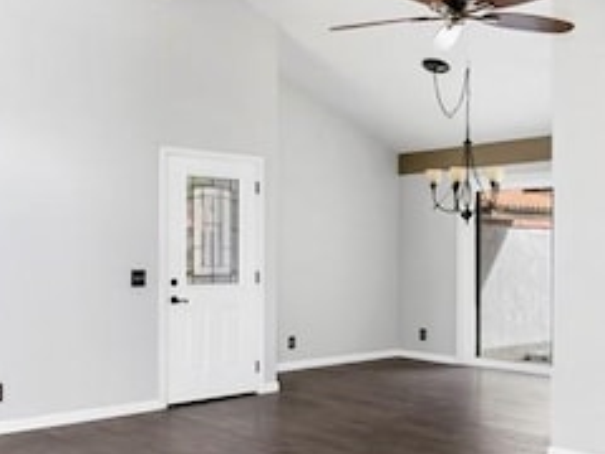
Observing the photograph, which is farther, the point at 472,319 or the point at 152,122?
the point at 472,319

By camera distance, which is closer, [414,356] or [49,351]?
[49,351]

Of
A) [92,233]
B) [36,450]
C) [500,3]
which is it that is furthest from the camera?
[92,233]

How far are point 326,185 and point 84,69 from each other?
3.56 meters

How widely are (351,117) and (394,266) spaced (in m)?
1.89

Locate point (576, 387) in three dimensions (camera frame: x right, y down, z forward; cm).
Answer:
(162, 95, 455)

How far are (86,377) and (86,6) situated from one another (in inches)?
107

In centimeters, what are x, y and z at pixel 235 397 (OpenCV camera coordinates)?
(-58, 149, 672)

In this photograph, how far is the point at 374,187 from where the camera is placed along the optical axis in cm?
938

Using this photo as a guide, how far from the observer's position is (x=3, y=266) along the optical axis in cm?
538

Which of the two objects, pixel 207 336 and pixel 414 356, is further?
pixel 414 356

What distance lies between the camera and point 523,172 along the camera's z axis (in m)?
8.47

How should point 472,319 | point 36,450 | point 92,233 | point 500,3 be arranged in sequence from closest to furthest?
1. point 500,3
2. point 36,450
3. point 92,233
4. point 472,319

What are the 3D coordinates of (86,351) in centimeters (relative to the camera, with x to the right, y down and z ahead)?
(-160, 93, 578)

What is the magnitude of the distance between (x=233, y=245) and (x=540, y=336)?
3.85m

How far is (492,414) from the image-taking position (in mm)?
6041

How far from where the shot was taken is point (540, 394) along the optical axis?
6916 mm

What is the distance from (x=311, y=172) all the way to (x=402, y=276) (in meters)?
1.86

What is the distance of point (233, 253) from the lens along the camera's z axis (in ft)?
22.4

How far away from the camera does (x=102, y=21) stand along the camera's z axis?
6027 millimetres

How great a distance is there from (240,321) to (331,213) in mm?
2421

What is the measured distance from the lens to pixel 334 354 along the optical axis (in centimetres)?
885

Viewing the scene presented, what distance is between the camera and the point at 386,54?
24.0 feet
